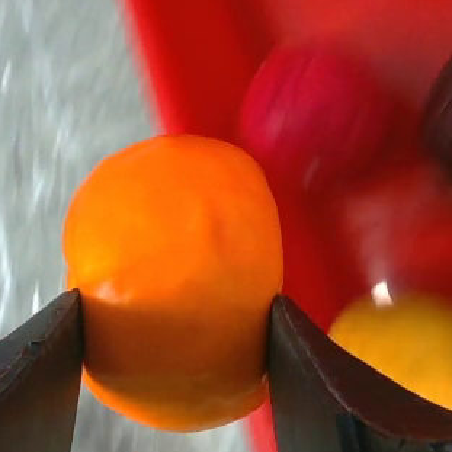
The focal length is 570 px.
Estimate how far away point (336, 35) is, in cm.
29.0
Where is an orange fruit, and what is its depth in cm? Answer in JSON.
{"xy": [173, 257], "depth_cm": 13.3}
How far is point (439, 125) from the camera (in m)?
0.21
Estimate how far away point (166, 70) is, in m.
0.27
